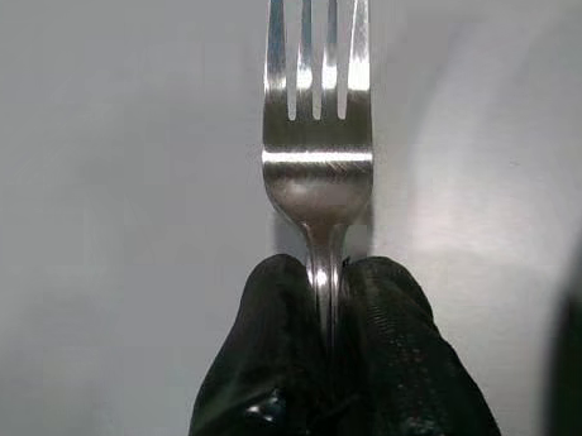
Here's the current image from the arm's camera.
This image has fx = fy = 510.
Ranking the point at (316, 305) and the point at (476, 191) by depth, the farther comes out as the point at (476, 191).
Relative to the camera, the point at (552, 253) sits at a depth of 4.0 inches.
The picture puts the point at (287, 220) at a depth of 4.1 inches.
